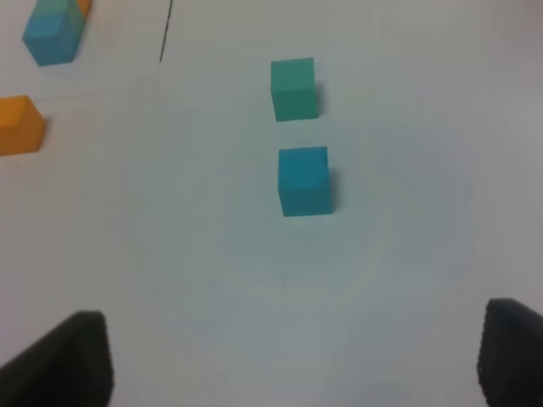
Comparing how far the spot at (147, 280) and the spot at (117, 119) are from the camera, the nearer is the spot at (147, 280).
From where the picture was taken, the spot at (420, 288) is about 0.361 m away.
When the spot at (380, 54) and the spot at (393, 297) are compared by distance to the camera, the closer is the spot at (393, 297).
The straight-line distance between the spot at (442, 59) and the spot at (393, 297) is 0.258 m.
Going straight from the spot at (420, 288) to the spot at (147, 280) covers 0.194 m.
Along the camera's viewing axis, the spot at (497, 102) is 0.459 m out.
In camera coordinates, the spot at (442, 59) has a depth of 0.498 m.
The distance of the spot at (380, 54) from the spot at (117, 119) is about 0.260 m.
